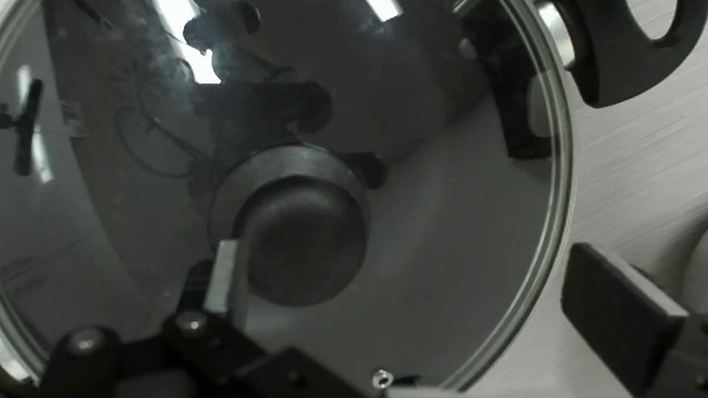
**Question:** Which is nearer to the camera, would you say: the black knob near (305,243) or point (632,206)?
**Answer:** The black knob near (305,243), it seems.

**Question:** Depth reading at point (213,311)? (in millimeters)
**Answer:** It's about 119 mm away.

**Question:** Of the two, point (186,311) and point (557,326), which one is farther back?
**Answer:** The farther one is point (557,326).

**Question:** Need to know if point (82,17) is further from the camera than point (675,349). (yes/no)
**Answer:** Yes

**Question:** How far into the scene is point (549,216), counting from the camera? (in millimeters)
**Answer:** Somewhere near 249 mm.

